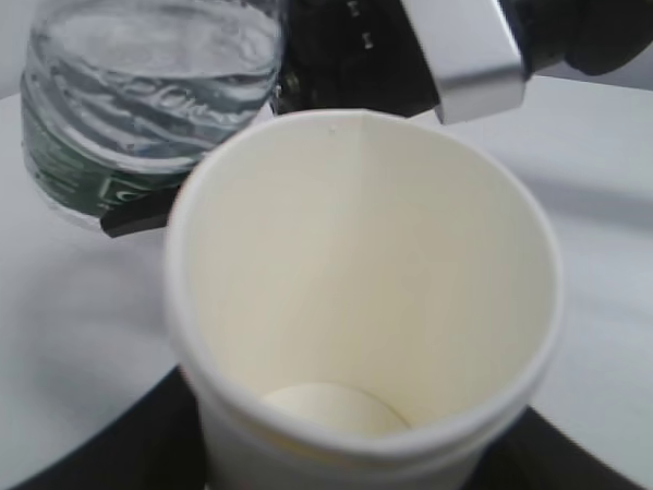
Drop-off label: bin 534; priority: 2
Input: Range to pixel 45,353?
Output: 229 mm.
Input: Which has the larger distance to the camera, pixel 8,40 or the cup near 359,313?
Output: Pixel 8,40.
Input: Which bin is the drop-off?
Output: Bin 534
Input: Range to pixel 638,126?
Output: 457 mm.
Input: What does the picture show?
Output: A close-up of a pale, empty cup held near a clear container with a green lower part, with black and silver gripper parts and a white surface behind.
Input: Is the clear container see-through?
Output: Yes, it's transparent.
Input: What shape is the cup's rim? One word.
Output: Round
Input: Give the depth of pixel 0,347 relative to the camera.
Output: 230 mm.
